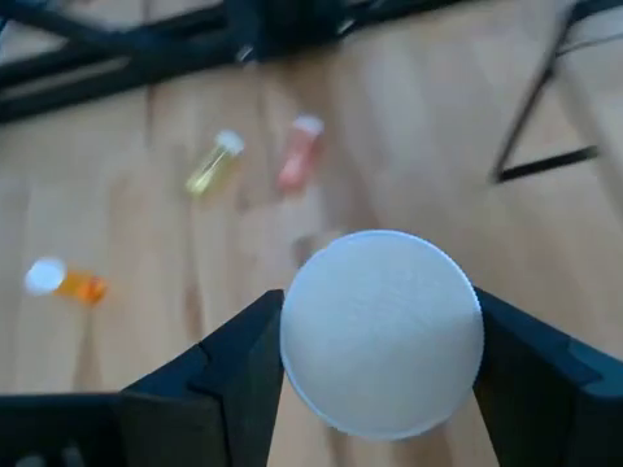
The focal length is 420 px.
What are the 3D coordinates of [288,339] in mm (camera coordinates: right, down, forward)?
(-5, 24, 95)

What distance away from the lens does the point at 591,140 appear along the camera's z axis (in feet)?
0.69

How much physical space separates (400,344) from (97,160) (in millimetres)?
434

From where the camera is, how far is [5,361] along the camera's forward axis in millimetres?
379

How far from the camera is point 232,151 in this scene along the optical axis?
1.320 feet

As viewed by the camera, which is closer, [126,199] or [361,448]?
[361,448]

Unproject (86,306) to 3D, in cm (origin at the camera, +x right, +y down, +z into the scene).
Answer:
(-20.1, 6.6, 38.5)

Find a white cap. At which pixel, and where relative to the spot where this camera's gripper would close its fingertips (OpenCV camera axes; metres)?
[382,330], offset (-0.001, 0.003, -0.015)

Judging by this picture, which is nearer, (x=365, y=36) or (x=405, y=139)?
(x=405, y=139)

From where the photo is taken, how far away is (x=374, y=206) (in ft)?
1.21

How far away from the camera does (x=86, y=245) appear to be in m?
0.41

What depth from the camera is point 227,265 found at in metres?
0.38

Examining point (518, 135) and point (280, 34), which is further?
point (280, 34)

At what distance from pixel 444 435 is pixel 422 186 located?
201 mm

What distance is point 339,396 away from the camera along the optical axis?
0.301 feet

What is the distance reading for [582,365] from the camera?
63 millimetres

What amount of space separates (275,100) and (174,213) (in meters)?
0.15

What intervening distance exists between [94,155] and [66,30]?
4.58 inches
